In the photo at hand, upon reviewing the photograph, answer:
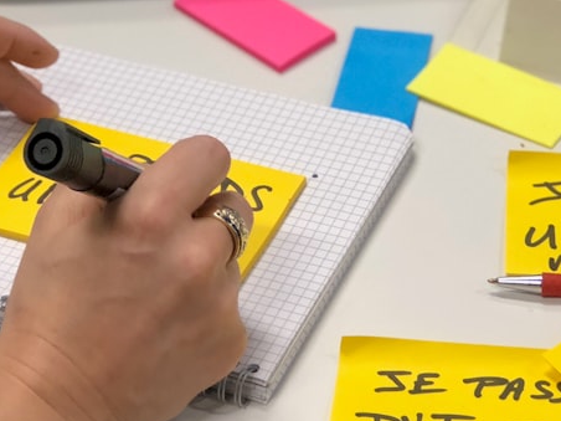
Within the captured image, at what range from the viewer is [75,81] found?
31.2 inches

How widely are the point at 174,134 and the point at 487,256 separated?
196 millimetres

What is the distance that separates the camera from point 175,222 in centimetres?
61

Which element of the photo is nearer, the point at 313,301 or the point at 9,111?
the point at 313,301

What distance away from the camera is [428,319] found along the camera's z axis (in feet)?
2.15

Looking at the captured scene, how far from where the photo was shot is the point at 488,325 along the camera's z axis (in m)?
0.65

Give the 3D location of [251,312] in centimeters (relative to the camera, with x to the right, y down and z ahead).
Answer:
(-1, 5, 65)

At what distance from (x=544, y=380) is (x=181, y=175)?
202 millimetres

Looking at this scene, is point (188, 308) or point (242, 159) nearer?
point (188, 308)

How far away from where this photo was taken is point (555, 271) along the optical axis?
67cm

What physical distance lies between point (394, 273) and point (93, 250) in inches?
6.5

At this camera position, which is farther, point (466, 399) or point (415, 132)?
point (415, 132)

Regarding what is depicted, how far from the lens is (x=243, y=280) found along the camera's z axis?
0.66m

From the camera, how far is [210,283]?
61 cm

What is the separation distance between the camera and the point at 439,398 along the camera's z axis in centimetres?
61

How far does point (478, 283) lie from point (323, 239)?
0.09m

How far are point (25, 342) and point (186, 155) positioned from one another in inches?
4.6

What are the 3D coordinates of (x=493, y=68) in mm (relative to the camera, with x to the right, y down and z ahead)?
(135, -90, 802)

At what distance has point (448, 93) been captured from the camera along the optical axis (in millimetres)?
787

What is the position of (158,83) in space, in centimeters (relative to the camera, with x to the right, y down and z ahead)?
(-7, -8, 78)
